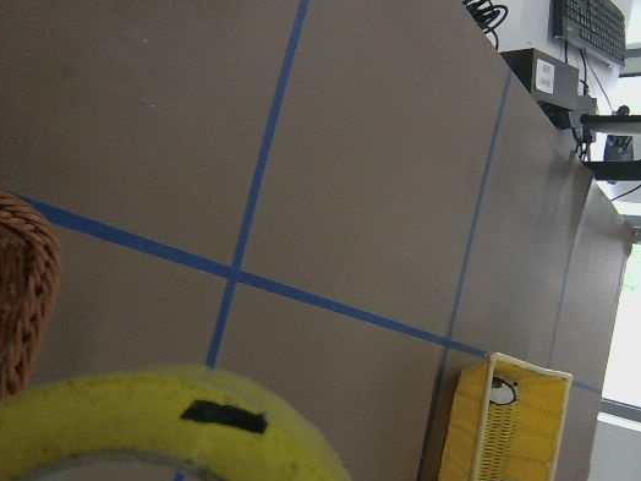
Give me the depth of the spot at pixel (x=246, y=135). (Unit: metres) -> ~0.468 m
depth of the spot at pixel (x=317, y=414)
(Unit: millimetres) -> ~574 mm
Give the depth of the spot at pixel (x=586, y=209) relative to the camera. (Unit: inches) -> ~44.9 in
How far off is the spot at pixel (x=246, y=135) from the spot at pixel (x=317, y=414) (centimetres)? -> ~29.0 cm
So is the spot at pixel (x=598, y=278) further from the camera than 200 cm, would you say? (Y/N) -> N
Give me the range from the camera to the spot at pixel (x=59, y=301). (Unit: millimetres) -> ~362 mm
